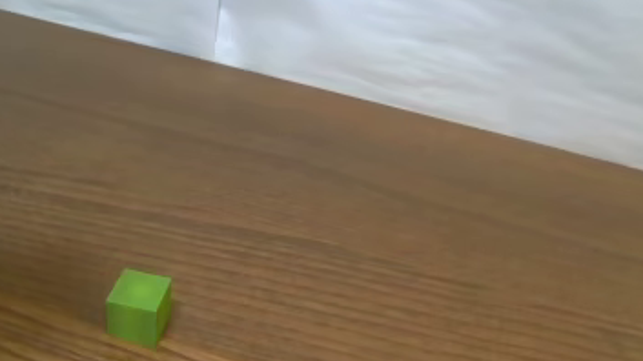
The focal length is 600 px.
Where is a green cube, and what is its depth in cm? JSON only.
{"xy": [137, 305], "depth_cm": 30.5}
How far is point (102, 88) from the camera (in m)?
0.545
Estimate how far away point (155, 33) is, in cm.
64.4
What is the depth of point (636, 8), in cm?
52.4
